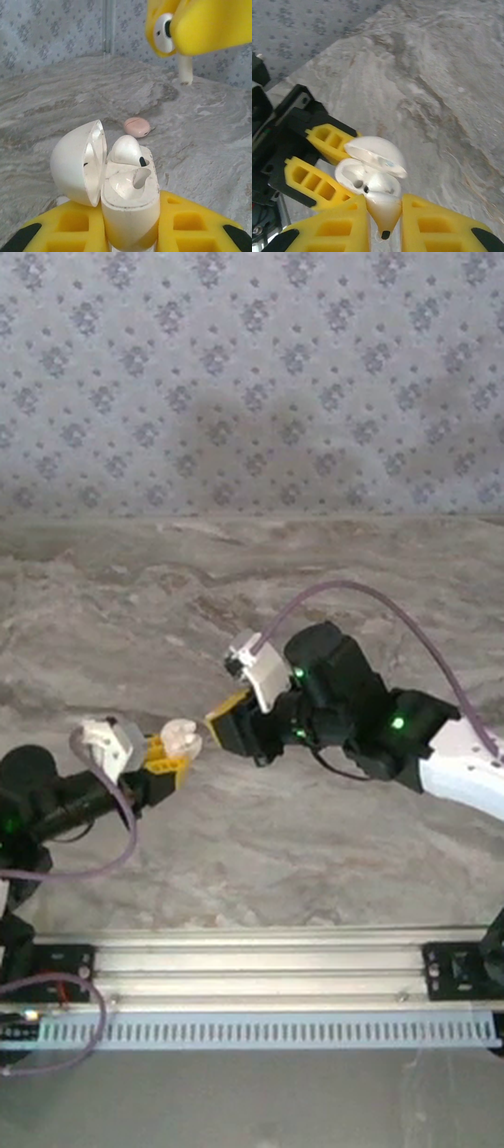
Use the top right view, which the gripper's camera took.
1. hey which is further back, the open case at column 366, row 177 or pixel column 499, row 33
pixel column 499, row 33
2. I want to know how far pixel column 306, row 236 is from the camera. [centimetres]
6.1
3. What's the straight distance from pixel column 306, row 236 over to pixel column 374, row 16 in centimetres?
60.3
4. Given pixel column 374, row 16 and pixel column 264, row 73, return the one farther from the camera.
pixel column 374, row 16
